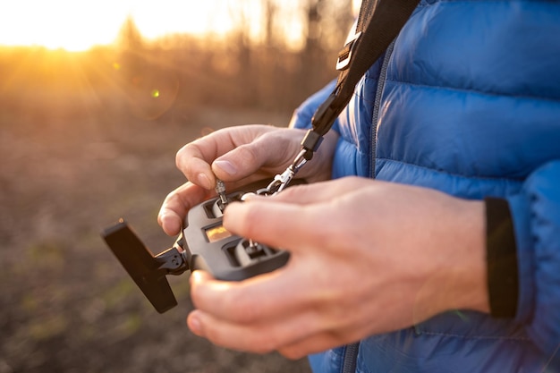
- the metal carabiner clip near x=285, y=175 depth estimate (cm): 38
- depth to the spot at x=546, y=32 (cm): 29
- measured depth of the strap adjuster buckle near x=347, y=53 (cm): 37
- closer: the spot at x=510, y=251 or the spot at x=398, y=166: spot at x=510, y=251
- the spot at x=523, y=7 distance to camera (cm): 29
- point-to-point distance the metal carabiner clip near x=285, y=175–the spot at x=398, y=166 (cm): 8
